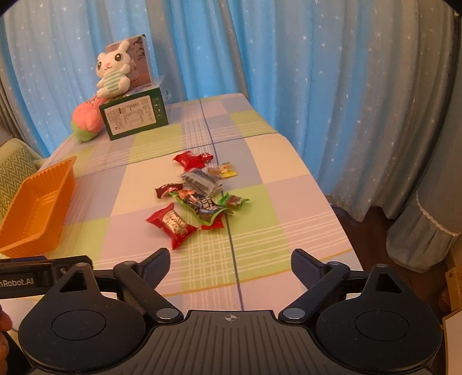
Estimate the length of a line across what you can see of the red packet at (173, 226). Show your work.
Physical size ≈ 6.0 cm
Endpoints: (157, 210), (185, 239)
Apparent size = sqrt((185 - 157)^2 + (239 - 210)^2) = 40 px
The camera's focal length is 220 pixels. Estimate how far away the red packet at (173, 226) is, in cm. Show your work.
Distance from the camera = focal length * physical size / apparent size = 220 * 6.0 / 40 = 33.0 cm
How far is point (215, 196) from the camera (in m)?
0.378
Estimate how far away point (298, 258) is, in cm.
11.6
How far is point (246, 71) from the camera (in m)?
0.762
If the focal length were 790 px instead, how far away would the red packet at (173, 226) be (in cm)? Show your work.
Distance from the camera = focal length * physical size / apparent size = 790 * 6.0 / 40 = 118.5 cm
